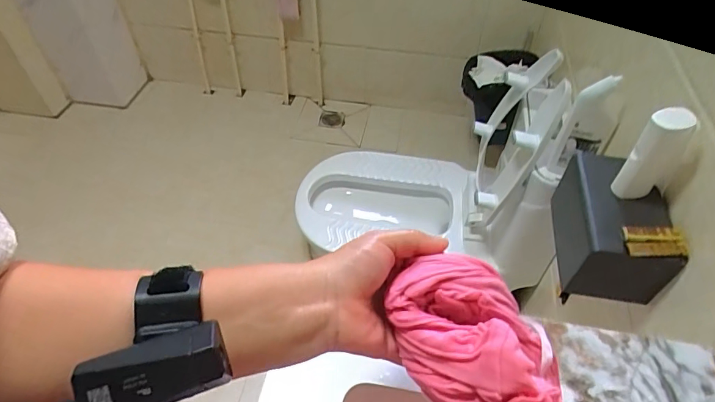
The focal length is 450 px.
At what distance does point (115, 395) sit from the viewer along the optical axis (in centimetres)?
21.6

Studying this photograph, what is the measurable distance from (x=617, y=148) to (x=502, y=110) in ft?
0.972

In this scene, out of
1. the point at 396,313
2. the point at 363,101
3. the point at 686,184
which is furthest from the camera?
the point at 363,101

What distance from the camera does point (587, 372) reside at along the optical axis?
1.414 ft

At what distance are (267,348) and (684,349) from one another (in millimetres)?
418

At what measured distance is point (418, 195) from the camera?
142.1cm

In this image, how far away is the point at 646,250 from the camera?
0.596 meters

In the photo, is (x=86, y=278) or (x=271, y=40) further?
(x=271, y=40)

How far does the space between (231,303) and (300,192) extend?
122.7 cm

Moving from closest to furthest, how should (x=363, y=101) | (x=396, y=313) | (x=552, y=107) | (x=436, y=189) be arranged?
1. (x=396, y=313)
2. (x=552, y=107)
3. (x=436, y=189)
4. (x=363, y=101)

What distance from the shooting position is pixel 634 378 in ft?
1.398

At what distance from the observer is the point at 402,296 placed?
0.307 m

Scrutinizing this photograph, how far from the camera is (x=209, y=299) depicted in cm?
26.9

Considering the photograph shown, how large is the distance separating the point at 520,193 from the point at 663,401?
2.081 feet

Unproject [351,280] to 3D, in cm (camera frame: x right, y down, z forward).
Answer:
(-0.4, 5.1, 29.0)

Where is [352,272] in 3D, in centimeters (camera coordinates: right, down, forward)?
(-0.3, 4.6, 29.3)

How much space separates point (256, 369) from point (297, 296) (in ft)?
0.173

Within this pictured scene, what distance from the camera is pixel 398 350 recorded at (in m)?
0.316

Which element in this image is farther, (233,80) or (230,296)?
(233,80)

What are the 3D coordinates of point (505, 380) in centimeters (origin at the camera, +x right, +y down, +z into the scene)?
(8.2, 9.9, 24.9)

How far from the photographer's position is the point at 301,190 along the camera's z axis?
1488mm

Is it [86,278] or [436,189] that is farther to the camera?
[436,189]

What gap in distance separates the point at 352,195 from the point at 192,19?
1.590m
